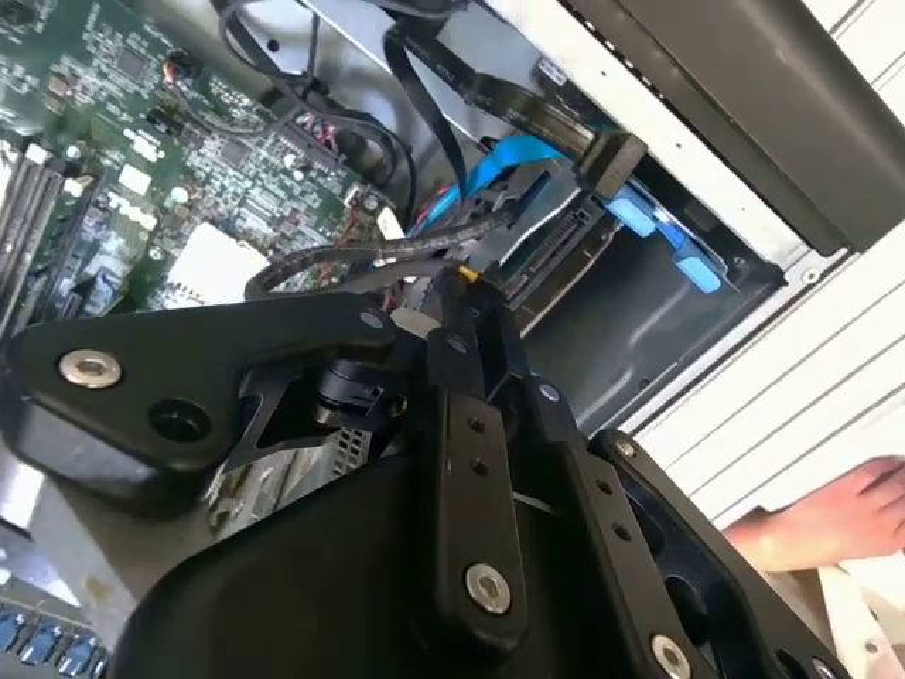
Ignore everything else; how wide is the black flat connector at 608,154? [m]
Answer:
0.010
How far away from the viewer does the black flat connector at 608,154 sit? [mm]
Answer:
120
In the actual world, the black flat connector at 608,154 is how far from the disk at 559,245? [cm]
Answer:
6.4
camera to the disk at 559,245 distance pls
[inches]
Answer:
7.2
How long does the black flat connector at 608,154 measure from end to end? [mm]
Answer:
15
